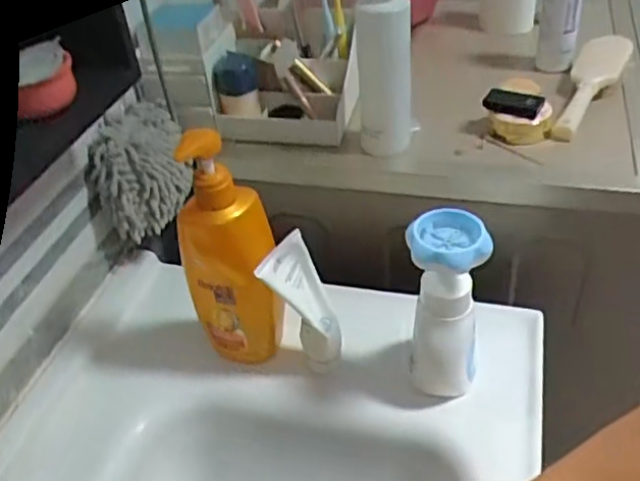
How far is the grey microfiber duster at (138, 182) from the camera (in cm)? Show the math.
Edges: (160, 103), (161, 261)
True span ≈ 18.3 cm
Span in pixels = √((161 - 160)² + (261 - 103)²) = 158 px
Focal length ≈ 650 px
Distance = focal length × true span / span in pixels = 650 × 18.3 / 158 = 75.3 cm
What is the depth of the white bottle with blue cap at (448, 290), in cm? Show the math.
Edges: (447, 207), (455, 397)
True span ≈ 17.5 cm
Span in pixels = √((455 - 447)² + (397 - 207)²) = 190 px
Distance = focal length × true span / span in pixels = 650 × 17.5 / 190 = 59.9 cm
